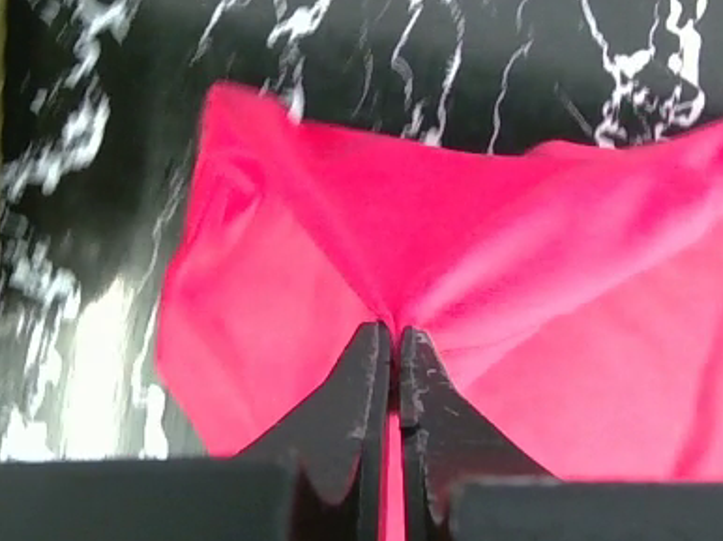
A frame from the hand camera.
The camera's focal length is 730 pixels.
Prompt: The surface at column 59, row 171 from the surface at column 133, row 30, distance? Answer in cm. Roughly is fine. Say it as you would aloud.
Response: seven centimetres

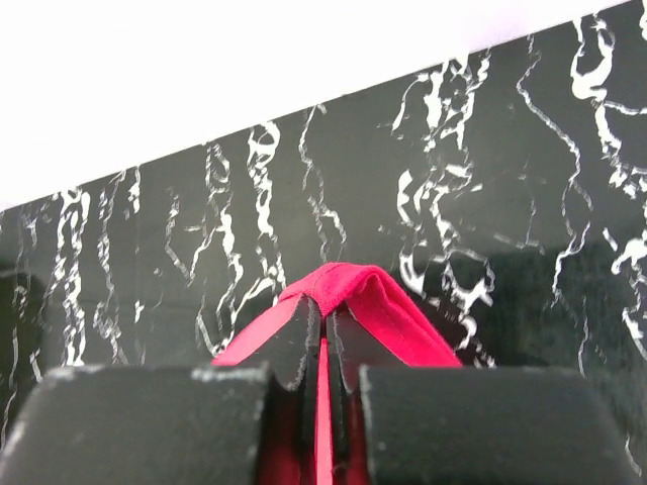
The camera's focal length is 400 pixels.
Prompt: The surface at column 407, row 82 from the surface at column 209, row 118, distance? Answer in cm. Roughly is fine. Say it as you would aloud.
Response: fifteen centimetres

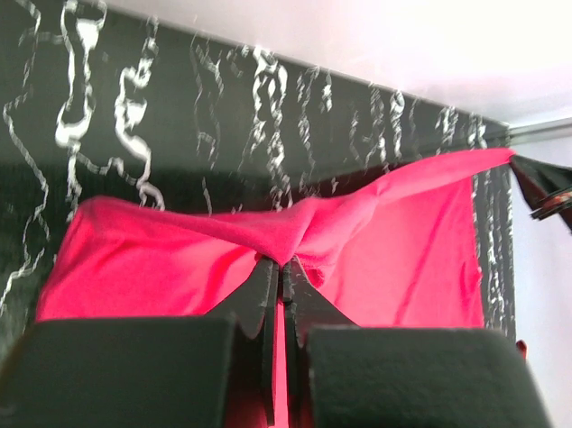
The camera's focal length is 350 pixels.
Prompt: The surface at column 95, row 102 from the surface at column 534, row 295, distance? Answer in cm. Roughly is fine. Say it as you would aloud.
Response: eighty-four centimetres

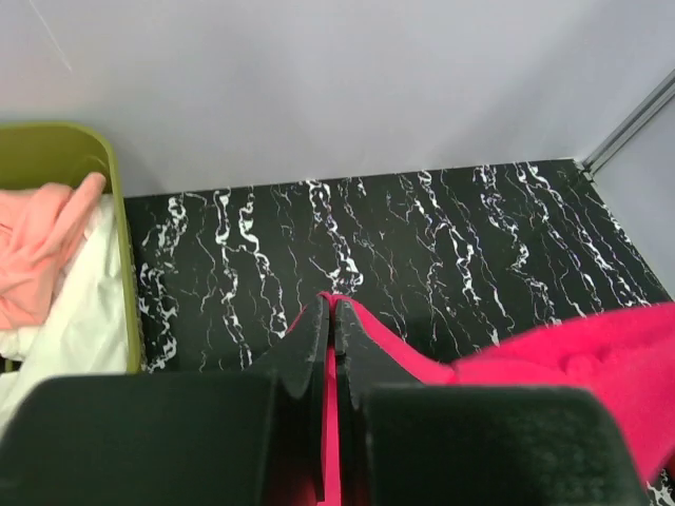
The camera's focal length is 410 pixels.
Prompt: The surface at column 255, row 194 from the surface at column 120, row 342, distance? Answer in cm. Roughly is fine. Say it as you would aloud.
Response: thirty-three centimetres

